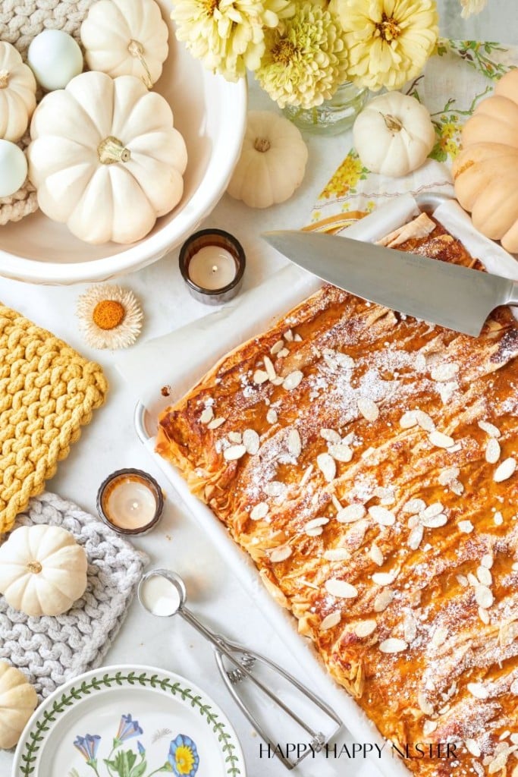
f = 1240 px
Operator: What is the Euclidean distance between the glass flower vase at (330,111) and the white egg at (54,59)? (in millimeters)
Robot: Around 234 mm.
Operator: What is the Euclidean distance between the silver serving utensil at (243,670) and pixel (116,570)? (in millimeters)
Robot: Around 125 mm.
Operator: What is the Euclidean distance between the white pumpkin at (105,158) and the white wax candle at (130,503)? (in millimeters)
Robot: Around 271 mm.
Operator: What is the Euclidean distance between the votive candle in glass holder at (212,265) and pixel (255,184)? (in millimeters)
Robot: Around 76 mm.
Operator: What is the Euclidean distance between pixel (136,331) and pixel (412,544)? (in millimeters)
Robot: Around 282 mm.
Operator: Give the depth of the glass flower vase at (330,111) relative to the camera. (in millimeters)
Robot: Roughly 1013 mm.
